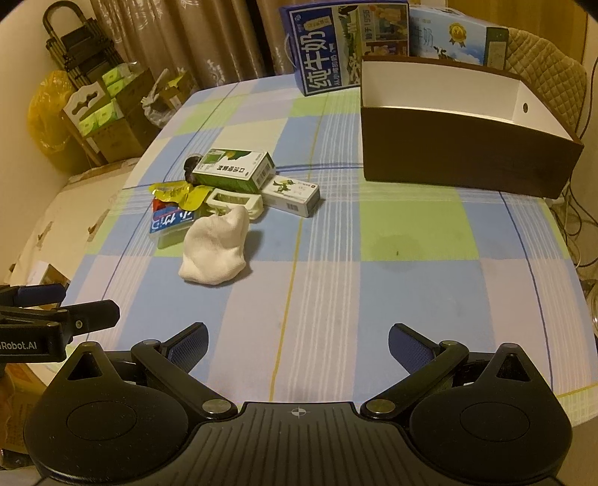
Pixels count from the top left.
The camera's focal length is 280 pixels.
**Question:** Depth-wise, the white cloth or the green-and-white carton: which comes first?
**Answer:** white cloth

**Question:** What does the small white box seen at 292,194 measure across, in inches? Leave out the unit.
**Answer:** 1.8

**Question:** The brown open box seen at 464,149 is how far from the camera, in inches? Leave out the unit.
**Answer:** 11.8

